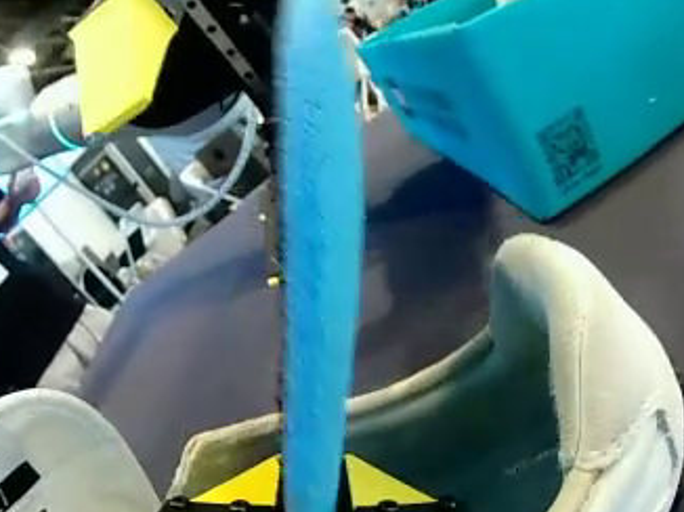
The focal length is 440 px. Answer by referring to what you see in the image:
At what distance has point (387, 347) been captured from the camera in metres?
0.279

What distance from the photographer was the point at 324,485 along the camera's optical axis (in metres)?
0.075

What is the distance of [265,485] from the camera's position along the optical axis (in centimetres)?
9.2

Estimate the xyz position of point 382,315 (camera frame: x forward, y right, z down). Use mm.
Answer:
(309, 29, 42)

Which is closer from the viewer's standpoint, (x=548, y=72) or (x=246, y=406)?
(x=548, y=72)

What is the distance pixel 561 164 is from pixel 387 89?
0.306 meters

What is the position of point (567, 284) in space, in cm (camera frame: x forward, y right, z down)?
(7.5, 4.2, 0.4)

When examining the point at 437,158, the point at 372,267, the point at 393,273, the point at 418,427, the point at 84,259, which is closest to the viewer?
the point at 418,427

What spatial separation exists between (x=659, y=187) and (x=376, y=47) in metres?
0.301

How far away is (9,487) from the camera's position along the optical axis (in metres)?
0.084

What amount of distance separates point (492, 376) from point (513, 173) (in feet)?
0.681

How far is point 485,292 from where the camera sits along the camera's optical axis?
265 mm

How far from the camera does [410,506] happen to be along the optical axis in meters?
0.078

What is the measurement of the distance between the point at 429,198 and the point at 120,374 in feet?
1.509

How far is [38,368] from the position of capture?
820mm

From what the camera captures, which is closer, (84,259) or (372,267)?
(372,267)

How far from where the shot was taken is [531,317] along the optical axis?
0.294 feet
